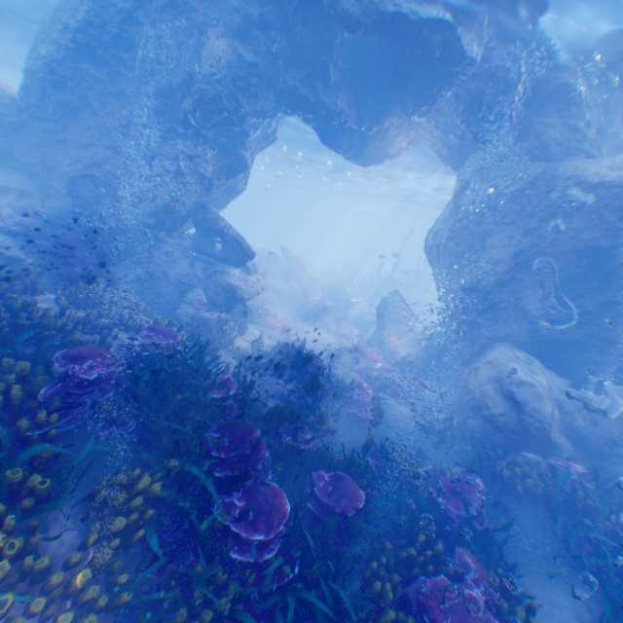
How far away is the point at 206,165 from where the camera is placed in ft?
41.7

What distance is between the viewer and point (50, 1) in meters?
14.7

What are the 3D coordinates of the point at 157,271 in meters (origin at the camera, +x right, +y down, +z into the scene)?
(-6.48, -1.70, 13.08)

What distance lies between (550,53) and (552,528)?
45.5 ft

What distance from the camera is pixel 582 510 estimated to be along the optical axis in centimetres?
763

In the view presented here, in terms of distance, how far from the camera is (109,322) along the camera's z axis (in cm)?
838

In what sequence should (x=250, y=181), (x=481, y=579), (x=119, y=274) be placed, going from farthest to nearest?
1. (x=250, y=181)
2. (x=119, y=274)
3. (x=481, y=579)

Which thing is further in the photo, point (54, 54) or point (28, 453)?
point (54, 54)

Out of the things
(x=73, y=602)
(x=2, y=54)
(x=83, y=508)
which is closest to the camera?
(x=73, y=602)

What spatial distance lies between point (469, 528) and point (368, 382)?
637 centimetres

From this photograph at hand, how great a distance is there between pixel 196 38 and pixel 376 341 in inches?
592

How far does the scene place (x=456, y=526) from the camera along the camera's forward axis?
6879mm

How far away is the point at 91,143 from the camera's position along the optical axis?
1262cm

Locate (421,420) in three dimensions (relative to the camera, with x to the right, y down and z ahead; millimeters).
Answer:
(3769, 3702, 10625)

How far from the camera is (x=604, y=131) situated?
11164mm

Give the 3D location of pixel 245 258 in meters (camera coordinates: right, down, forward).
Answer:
(-2.93, -2.37, 13.91)

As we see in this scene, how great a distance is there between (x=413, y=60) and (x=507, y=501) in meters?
13.3

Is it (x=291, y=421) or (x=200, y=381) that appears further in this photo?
(x=291, y=421)

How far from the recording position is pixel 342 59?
1128 cm

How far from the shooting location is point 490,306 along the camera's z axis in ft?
38.5

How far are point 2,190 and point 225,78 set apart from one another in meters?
10.7

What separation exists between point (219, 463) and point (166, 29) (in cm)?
1416

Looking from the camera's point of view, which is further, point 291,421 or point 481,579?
point 291,421
